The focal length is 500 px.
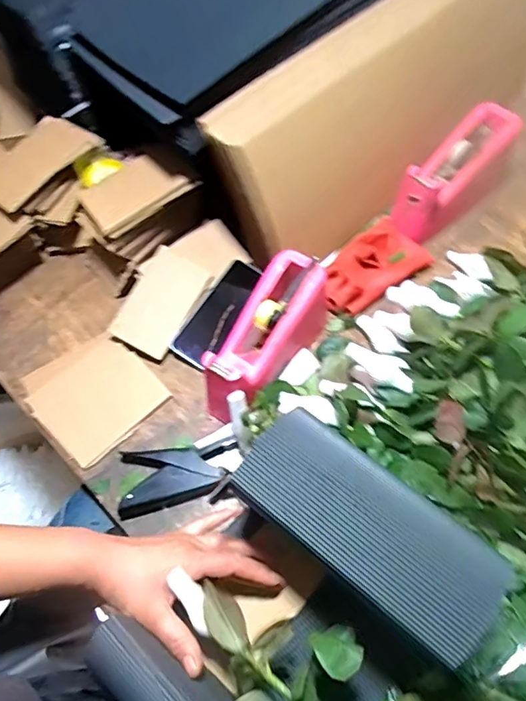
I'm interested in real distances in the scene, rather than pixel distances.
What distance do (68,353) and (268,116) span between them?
390 mm

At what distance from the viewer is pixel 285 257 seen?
60.1 centimetres

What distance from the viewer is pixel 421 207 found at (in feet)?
2.216

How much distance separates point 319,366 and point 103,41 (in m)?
0.550

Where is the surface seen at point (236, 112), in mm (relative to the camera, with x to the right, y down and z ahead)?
(-30, -273, 597)

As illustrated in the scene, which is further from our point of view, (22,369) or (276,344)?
(22,369)

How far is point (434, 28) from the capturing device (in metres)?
0.642

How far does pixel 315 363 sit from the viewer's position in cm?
64.1

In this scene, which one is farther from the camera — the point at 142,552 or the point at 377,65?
the point at 377,65

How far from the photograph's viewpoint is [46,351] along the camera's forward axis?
688 mm

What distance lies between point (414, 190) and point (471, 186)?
101 millimetres

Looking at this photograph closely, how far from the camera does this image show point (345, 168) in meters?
0.690

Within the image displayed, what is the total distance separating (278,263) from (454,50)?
1.249 feet

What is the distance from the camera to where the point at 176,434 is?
0.627 m

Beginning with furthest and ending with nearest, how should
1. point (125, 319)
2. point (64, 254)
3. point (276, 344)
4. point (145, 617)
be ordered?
1. point (64, 254)
2. point (125, 319)
3. point (276, 344)
4. point (145, 617)

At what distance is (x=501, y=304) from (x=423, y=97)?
0.327 m

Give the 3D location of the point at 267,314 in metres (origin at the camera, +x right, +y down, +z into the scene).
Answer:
(0.006, -0.042, 0.592)

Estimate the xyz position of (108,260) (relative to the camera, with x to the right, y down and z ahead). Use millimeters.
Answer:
(-221, -128, 735)

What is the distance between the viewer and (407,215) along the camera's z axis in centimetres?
68.8

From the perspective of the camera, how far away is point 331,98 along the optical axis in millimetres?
606

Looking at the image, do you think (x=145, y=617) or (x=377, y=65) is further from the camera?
(x=377, y=65)

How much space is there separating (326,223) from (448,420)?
1.174 feet

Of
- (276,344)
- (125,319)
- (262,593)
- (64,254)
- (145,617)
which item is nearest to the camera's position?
(145,617)
